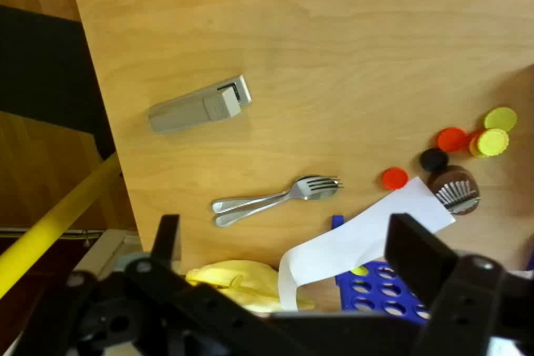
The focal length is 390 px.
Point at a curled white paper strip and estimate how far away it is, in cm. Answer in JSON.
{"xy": [363, 235], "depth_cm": 52.6}
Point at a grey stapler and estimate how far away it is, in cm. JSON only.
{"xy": [195, 106], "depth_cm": 48.8}
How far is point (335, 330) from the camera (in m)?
0.091
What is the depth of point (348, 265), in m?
0.504
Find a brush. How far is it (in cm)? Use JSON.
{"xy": [455, 191], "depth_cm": 48.1}
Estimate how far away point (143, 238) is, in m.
0.666
